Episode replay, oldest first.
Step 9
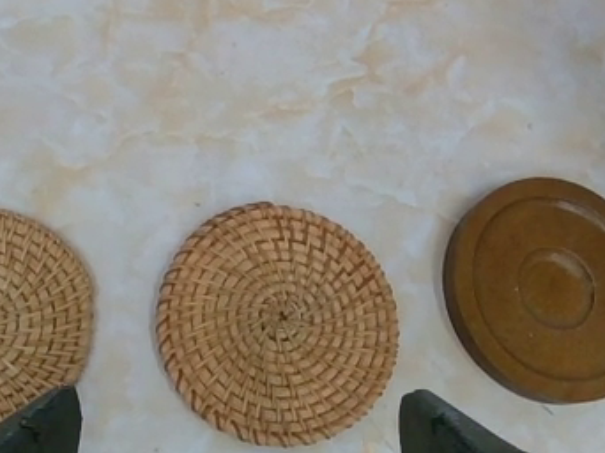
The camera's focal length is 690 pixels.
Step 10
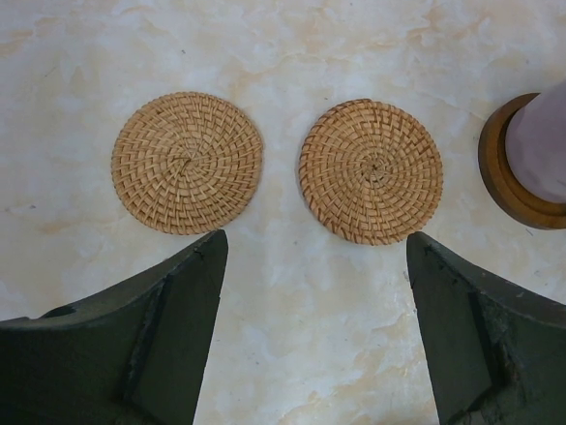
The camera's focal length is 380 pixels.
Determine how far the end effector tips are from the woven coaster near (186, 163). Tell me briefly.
About 141 millimeters from the woven coaster near (186, 163).

